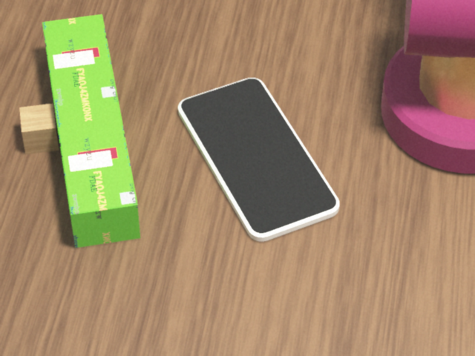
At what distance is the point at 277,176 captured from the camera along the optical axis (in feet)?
3.426

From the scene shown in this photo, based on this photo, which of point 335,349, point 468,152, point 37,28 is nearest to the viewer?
point 335,349

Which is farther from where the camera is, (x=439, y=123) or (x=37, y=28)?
(x=37, y=28)

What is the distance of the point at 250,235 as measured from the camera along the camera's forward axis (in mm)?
1015

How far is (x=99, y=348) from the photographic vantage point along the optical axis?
95.7 cm

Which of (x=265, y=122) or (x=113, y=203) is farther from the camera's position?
(x=265, y=122)

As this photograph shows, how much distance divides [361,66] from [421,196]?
0.456 feet

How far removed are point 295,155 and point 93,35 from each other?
0.184 m

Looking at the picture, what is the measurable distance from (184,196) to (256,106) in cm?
9.9

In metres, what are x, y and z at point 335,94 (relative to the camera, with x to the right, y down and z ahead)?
(0.076, -0.065, 1.109)

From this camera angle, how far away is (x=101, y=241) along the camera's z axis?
3.317 feet

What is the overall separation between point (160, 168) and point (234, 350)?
0.558 ft

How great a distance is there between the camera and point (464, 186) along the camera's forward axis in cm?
104.8

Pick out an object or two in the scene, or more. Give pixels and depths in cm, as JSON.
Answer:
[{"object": "phone", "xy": [257, 159], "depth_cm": 105.4}, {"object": "box", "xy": [90, 133], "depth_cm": 103.0}]

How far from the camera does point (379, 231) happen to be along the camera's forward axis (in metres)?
1.022

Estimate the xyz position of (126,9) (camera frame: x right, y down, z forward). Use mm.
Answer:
(-92, -139, 1171)

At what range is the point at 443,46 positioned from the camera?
97.9 cm

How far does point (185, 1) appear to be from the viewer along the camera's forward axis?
1177 mm
